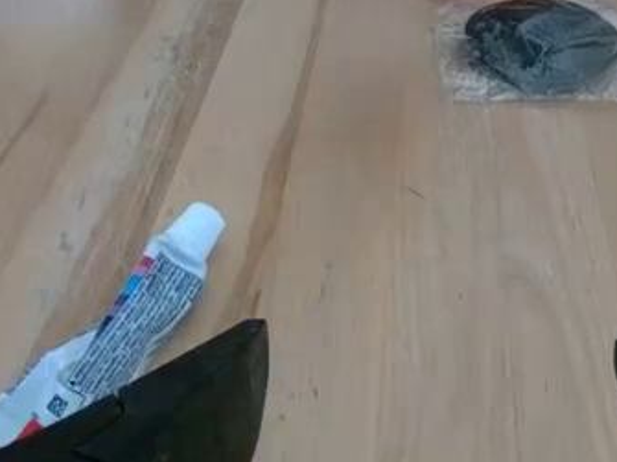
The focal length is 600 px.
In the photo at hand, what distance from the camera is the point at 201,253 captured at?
216mm

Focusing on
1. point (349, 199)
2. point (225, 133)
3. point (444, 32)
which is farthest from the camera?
point (444, 32)

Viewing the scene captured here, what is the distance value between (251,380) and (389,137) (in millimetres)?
201

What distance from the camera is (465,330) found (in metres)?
0.21

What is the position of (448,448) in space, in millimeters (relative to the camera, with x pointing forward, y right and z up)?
(187, 45, -70)

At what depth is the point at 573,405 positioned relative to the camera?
195mm

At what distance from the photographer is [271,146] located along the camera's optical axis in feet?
0.90

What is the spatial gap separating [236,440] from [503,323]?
15.0 centimetres

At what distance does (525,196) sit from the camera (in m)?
0.26

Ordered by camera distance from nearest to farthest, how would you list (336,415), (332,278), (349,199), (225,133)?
1. (336,415)
2. (332,278)
3. (349,199)
4. (225,133)

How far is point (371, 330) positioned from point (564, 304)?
0.252 feet

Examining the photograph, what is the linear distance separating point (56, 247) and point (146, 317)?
0.212 feet

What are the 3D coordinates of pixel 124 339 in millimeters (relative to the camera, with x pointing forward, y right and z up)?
(189, -55, -33)

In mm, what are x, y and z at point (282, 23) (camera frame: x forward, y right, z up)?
(339, -13, 116)

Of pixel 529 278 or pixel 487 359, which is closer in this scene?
pixel 487 359

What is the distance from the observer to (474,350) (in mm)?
209

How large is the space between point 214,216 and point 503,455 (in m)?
0.13

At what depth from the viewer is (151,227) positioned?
0.24m

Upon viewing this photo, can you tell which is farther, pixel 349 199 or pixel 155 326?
pixel 349 199

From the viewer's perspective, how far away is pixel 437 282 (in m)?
0.23

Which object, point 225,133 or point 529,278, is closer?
point 529,278

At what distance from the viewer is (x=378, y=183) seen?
10.28 inches

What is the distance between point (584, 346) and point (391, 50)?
0.19 m
